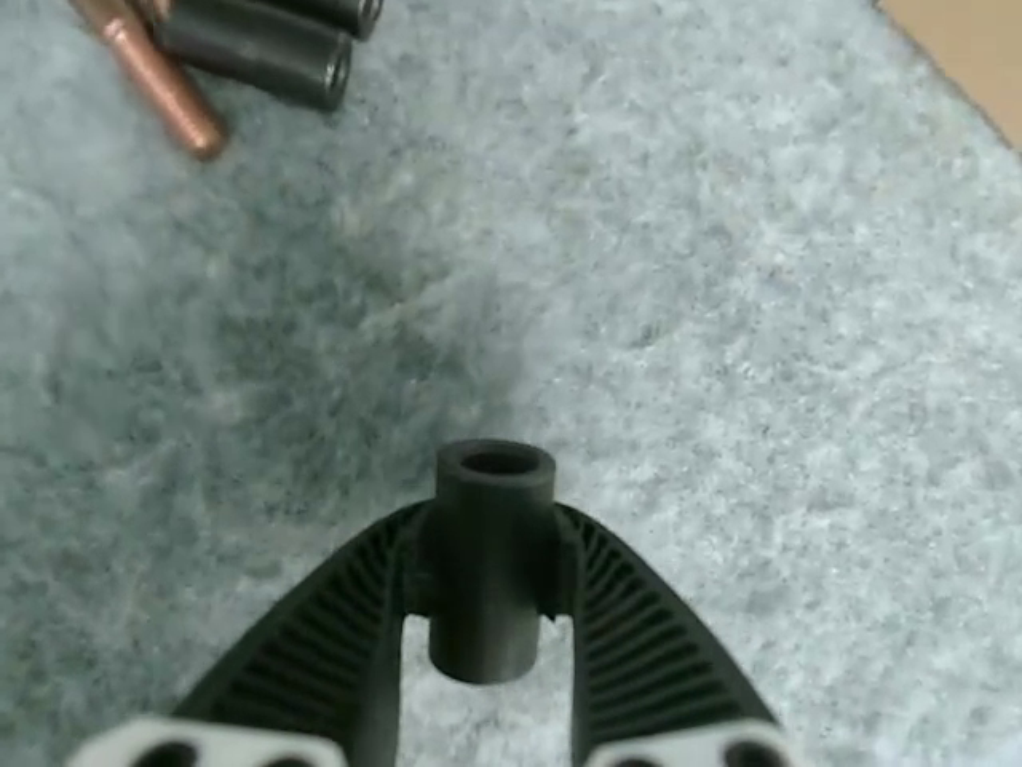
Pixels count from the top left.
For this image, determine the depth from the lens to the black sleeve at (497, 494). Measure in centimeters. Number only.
10.6
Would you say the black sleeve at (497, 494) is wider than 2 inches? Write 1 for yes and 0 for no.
0
